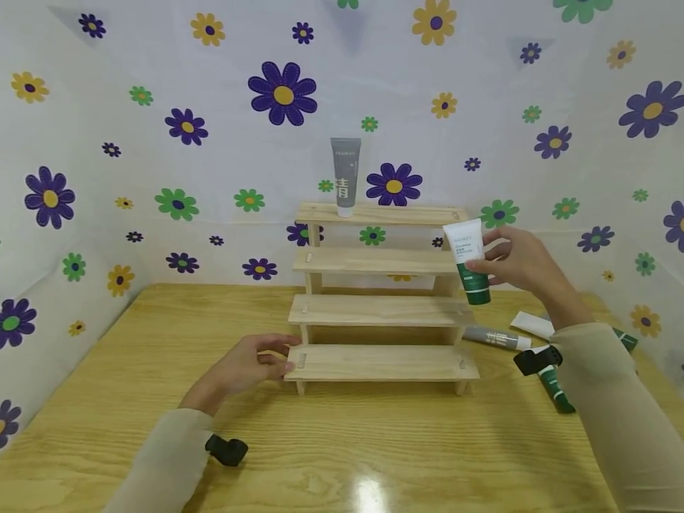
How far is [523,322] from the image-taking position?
643mm

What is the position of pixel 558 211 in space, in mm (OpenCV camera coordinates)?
(409, -95, 620)

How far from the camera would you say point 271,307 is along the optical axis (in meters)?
0.738

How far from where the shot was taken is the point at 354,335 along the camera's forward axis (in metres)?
0.627

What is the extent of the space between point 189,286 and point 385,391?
19.27 inches

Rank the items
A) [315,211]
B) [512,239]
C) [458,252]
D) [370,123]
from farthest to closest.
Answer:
[315,211]
[370,123]
[458,252]
[512,239]

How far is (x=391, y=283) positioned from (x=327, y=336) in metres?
0.208

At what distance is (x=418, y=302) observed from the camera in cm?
57.0

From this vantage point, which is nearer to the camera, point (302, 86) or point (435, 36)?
point (435, 36)

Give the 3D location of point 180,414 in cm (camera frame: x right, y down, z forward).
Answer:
(-18.3, 20.1, 42.6)

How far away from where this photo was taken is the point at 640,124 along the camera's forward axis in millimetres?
516

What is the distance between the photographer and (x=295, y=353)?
0.567 meters

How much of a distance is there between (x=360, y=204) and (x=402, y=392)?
0.360 metres

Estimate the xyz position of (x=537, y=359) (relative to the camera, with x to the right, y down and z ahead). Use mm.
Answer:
(230, 136, 390)

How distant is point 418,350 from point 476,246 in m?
0.222

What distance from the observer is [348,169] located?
543mm

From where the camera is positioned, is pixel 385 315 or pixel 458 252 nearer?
pixel 458 252

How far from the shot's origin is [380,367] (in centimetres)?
53.5

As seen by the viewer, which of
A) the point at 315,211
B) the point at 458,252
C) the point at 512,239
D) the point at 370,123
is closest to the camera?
the point at 512,239

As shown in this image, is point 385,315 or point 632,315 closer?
point 385,315

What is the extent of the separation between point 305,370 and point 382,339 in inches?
5.82

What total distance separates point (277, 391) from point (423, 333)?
0.858ft

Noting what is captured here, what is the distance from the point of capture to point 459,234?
48.2cm
